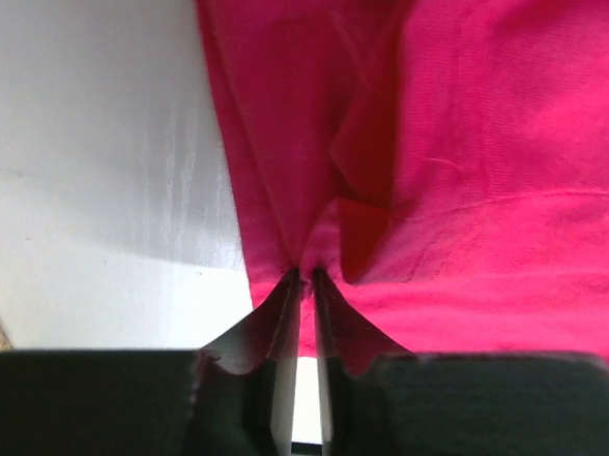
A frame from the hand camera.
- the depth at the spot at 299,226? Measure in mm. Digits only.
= 125
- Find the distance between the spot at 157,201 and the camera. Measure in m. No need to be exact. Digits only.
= 0.13
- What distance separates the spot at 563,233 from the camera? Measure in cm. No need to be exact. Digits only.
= 11
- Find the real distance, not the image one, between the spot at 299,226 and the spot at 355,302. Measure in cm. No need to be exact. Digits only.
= 4
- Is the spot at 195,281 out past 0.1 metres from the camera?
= Yes
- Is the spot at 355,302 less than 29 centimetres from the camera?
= Yes
